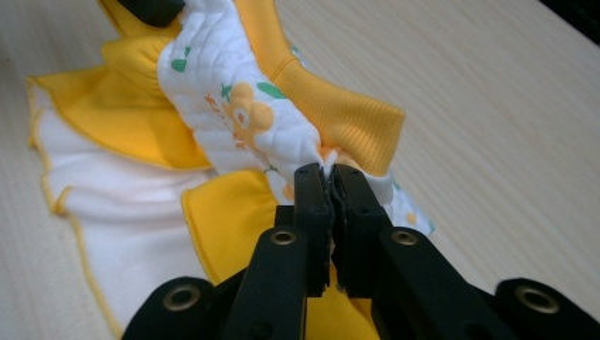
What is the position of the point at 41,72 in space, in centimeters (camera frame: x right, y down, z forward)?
(-17.4, -6.5, 20.6)

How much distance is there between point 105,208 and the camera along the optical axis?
17.3cm

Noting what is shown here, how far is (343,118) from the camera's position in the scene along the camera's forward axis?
99mm

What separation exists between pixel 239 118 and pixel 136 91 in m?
0.14

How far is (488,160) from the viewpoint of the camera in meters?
0.23

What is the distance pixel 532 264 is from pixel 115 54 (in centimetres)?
27.4

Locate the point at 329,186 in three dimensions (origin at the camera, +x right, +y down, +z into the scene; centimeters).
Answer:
(0.9, 0.5, 9.1)

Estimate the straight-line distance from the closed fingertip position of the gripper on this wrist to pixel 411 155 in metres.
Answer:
0.13

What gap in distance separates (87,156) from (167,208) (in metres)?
0.06

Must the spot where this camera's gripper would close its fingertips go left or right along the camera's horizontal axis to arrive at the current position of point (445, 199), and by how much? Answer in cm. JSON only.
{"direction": "right", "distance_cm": 9.1}

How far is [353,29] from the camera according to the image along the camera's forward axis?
276 millimetres

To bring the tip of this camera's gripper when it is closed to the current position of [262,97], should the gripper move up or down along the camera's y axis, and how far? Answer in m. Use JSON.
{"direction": "up", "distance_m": 0.030}

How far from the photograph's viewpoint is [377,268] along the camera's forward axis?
0.231ft

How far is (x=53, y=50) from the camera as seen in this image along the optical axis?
21.6cm

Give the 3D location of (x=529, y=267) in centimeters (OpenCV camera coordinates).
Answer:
(15.0, 6.3, 19.8)

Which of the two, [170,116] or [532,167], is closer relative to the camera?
[170,116]

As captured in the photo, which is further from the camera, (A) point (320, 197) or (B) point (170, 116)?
(B) point (170, 116)

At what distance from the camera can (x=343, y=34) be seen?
27.0cm

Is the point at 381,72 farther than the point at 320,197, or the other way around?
the point at 381,72

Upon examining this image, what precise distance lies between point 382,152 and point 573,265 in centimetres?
20.0

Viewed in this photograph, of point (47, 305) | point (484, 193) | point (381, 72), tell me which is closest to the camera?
point (47, 305)

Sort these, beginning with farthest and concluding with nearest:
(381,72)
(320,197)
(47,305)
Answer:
(381,72), (47,305), (320,197)

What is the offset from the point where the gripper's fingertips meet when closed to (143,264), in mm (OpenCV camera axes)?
(-92, 44, 50)

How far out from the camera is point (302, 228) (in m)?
0.07

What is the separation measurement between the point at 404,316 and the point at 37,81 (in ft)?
0.84

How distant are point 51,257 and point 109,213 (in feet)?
0.11

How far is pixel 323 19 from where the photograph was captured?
10.87 inches
